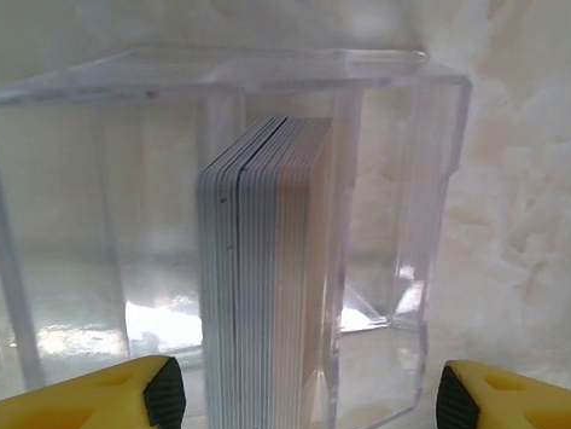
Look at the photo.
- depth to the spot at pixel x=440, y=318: 0.203 m
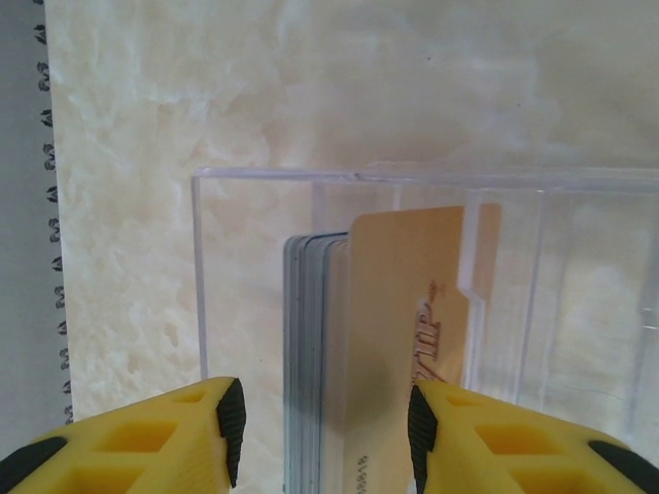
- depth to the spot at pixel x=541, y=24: 0.112 m
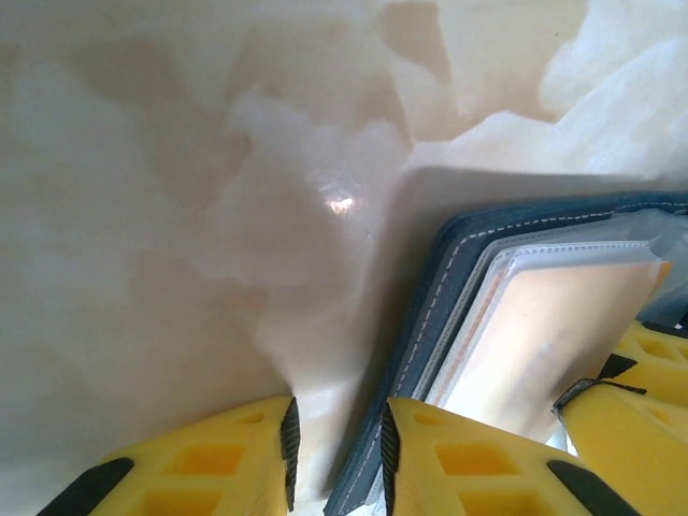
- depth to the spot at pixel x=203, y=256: 0.061 m
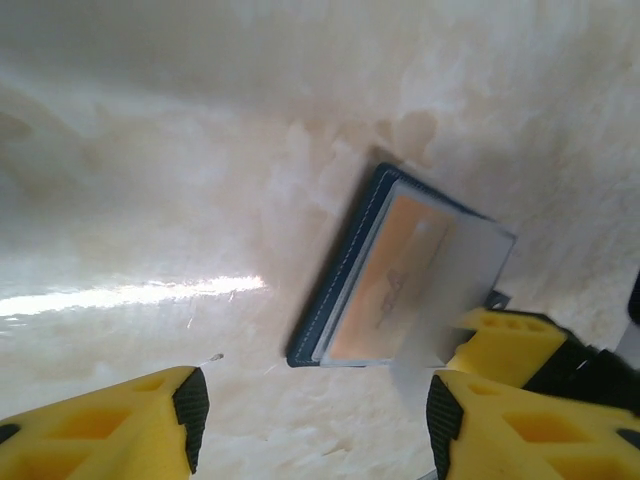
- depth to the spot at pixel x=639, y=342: 0.629 m
